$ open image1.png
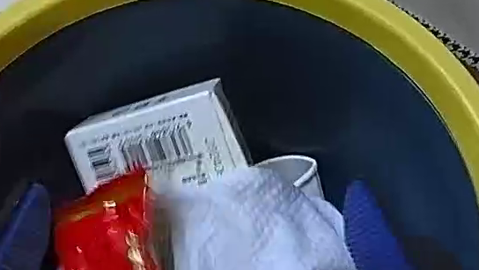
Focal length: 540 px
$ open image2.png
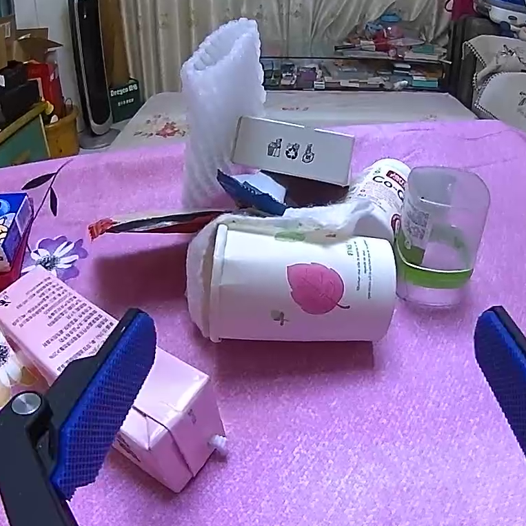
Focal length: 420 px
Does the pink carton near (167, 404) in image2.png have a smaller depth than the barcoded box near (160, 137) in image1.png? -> yes
